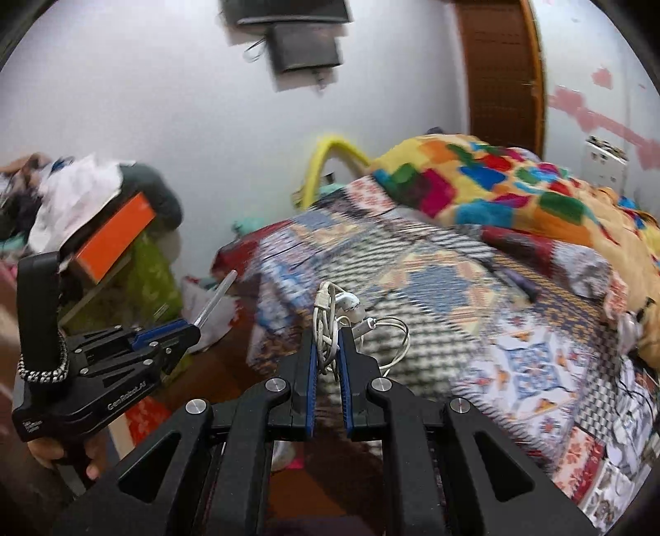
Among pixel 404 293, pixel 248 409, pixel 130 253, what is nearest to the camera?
pixel 248 409

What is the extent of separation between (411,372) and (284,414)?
0.326m

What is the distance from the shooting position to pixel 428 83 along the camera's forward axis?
5.438ft

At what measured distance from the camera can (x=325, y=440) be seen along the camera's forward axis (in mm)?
664

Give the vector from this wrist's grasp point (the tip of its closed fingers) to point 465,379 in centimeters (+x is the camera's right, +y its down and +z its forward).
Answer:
(20.3, 11.5, 16.8)

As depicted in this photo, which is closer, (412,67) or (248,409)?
(248,409)

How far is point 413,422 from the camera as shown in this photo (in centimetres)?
6.1

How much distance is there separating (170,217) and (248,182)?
45.6 centimetres

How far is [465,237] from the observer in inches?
20.32

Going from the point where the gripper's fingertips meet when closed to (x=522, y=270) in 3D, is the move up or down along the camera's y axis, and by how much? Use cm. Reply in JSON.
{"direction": "up", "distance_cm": 4.1}

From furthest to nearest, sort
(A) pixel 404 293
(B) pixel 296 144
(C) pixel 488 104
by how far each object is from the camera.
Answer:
(C) pixel 488 104
(B) pixel 296 144
(A) pixel 404 293

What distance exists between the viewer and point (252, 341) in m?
0.509

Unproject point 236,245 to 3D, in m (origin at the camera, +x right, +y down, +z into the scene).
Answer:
(-0.223, -0.073, 0.637)

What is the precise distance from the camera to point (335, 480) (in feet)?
1.835

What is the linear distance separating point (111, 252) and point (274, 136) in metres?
0.995

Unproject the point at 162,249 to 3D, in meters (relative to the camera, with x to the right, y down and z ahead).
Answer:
(-0.775, -0.115, 1.057)

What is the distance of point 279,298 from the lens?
0.491 m

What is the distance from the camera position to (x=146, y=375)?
12.1 centimetres

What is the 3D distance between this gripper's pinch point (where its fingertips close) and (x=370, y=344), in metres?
0.288

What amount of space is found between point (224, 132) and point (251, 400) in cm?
124.5

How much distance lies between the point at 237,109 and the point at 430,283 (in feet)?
3.725

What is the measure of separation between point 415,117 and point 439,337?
2061 millimetres

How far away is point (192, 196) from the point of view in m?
1.049

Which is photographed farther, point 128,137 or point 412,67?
point 412,67

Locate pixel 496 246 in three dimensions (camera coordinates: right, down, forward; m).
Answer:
(0.434, -0.065, 0.524)

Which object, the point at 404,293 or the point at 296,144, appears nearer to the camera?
the point at 404,293

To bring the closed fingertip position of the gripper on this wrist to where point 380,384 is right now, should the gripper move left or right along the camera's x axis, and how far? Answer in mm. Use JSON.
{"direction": "right", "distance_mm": 19}
